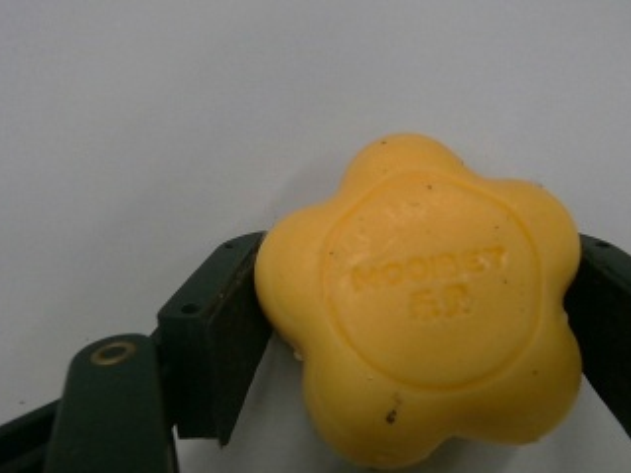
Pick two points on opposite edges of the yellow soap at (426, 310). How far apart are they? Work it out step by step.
Physical size ≈ 5.2 cm
Edges: (393, 137), (450, 435)
Apparent size = sqrt((450 - 393)^2 + (435 - 137)^2) = 303 px
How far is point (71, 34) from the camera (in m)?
0.132
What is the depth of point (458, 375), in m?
0.073
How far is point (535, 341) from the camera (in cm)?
6.7
